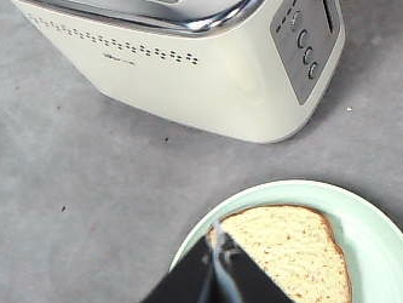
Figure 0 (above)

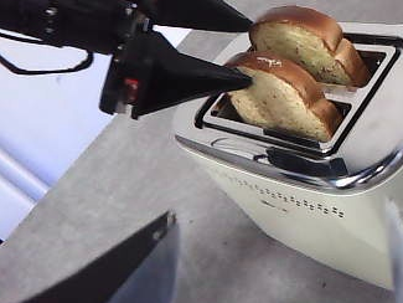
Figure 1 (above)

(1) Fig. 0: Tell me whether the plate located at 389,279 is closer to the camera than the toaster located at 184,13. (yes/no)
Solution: no
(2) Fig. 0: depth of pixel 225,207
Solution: approximately 458mm
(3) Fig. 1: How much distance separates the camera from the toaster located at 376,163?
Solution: approximately 342mm
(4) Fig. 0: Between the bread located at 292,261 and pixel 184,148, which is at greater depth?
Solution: pixel 184,148
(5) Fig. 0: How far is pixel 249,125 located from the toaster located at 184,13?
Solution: approximately 132mm
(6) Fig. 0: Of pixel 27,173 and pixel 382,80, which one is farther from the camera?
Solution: pixel 27,173
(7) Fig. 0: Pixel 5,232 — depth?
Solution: approximately 552mm
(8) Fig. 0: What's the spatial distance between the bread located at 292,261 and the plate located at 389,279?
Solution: approximately 71mm
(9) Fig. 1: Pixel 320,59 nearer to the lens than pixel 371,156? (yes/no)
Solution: no
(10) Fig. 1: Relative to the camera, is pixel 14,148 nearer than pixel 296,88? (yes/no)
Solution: no
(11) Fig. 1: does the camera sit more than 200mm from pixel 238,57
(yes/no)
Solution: yes
